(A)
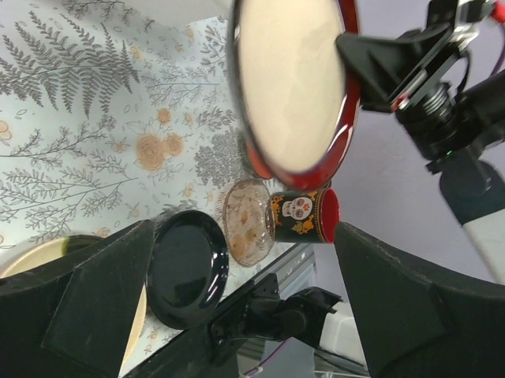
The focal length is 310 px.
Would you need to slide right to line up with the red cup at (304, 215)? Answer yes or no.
Yes
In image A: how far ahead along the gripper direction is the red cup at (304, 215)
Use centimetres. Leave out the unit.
23.7
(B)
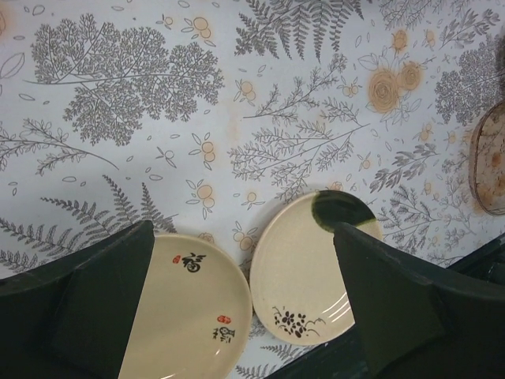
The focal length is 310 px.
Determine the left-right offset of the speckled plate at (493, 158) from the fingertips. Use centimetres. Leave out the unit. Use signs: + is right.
32.3
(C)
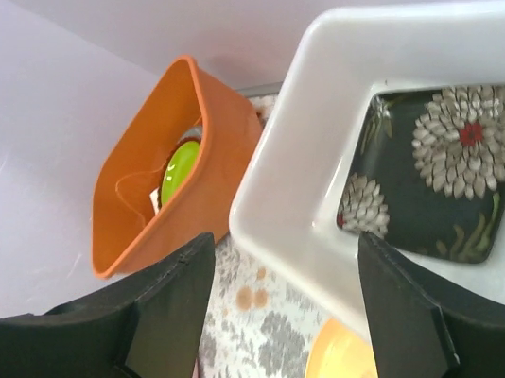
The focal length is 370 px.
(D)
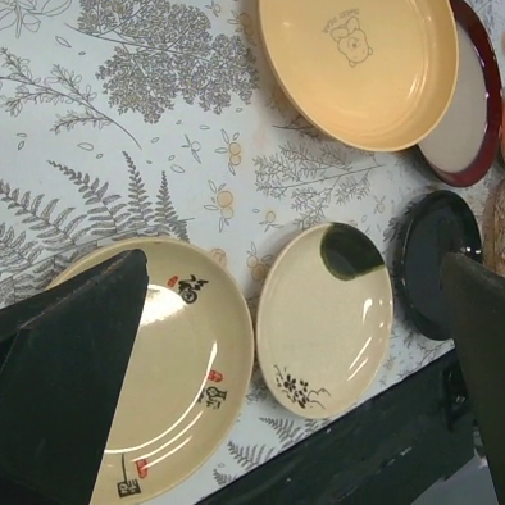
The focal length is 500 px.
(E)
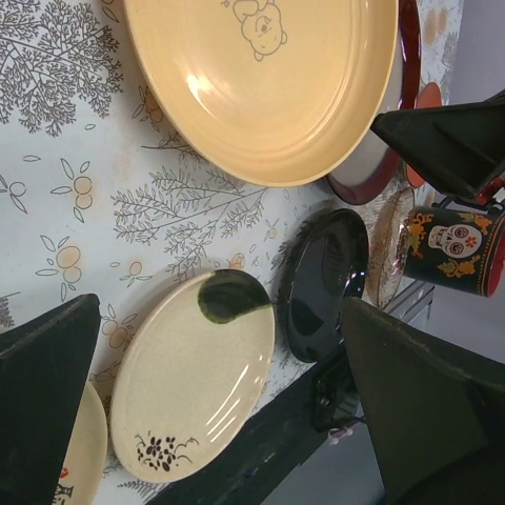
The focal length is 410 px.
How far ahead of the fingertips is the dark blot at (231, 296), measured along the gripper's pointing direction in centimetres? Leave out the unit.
8.5
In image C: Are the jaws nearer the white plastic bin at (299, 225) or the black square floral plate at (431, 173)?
black square floral plate
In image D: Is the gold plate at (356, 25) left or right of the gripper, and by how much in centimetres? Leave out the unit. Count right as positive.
5.0
